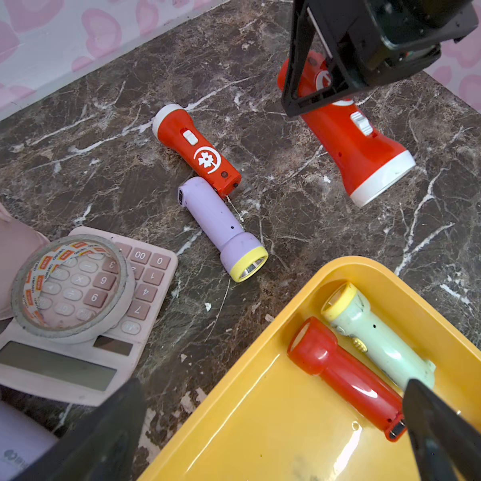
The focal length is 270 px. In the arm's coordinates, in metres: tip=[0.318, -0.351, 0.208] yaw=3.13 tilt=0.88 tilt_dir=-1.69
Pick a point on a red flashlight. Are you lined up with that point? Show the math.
Red flashlight: at (314, 351)
Going straight down, the gripper lands at: (250, 373)
Gap right in the picture ≈ 0.056 m
Gap up in the picture ≈ 0.017 m
Picture right, in the arm's axes = (cos(yaw), sin(yaw)) = (cos(3.13), sin(3.13)) = (-1.000, 0.012)
Picture up, in the arm's axes = (-sin(yaw), cos(yaw)) = (-0.012, -1.000)
Move = gap right × picture right + gap up × picture up = 0.056 × (-1.000, 0.012) + 0.017 × (-0.012, -1.000) = (-0.056, -0.016) m
New position = tip + move = (0.318, -0.351) + (-0.056, -0.016) = (0.262, -0.367) m
Length of the move = √((-0.056)² + (-0.016)²) = 0.058 m
Lined up (within 0.02 m)? 0.058 ≥ 0.02, so no
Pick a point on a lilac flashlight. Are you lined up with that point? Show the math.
Lilac flashlight: at (242, 251)
Going straight down, the gripper lands at: (250, 373)
Gap right in the picture ≈ -0.012 m
Gap up in the picture ≈ 0.104 m
Picture right, in the arm's axes = (cos(yaw), sin(yaw)) = (cos(3.13), sin(3.13)) = (-1.000, 0.012)
Picture up, in the arm's axes = (-sin(yaw), cos(yaw)) = (-0.012, -1.000)
Move = gap right × picture right + gap up × picture up = -0.012 × (-1.000, 0.012) + 0.104 × (-0.012, -1.000) = (0.011, -0.104) m
New position = tip + move = (0.318, -0.351) + (0.011, -0.104) = (0.329, -0.455) m
Length of the move = √(0.011² + (-0.104)²) = 0.105 m
Lined up (within 0.02 m)? 0.105 ≥ 0.02, so no
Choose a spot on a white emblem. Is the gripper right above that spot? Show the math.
White emblem: at (210, 159)
Going straight down, the gripper lands at: (250, 373)
Gap right in the picture ≈ -0.054 m
Gap up in the picture ≈ 0.212 m
Picture right, in the arm's axes = (cos(yaw), sin(yaw)) = (cos(3.13), sin(3.13)) = (-1.000, 0.012)
Picture up, in the arm's axes = (-sin(yaw), cos(yaw)) = (-0.012, -1.000)
Move = gap right × picture right + gap up × picture up = -0.054 × (-1.000, 0.012) + 0.212 × (-0.012, -1.000) = (0.051, -0.213) m
New position = tip + move = (0.318, -0.351) + (0.051, -0.213) = (0.369, -0.564) m
Length of the move = √(0.051² + (-0.213)²) = 0.219 m
Lined up (within 0.02 m)? 0.219 ≥ 0.02, so no
